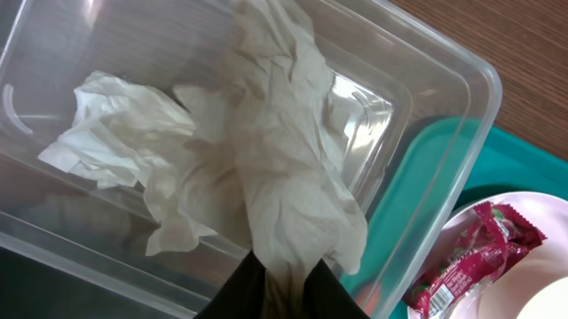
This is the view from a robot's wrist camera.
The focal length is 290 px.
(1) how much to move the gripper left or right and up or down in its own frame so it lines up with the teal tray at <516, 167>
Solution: right: 208 millimetres, down: 47 millimetres
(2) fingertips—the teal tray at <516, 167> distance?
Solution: about 264 millimetres
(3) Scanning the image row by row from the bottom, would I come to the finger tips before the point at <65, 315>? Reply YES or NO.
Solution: NO
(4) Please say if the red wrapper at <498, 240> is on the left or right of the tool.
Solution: right
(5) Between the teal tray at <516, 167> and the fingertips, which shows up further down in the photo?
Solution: the fingertips
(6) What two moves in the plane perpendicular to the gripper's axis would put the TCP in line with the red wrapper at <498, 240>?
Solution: right: 170 millimetres, down: 85 millimetres
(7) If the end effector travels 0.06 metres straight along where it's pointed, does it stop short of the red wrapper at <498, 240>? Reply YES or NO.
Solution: YES
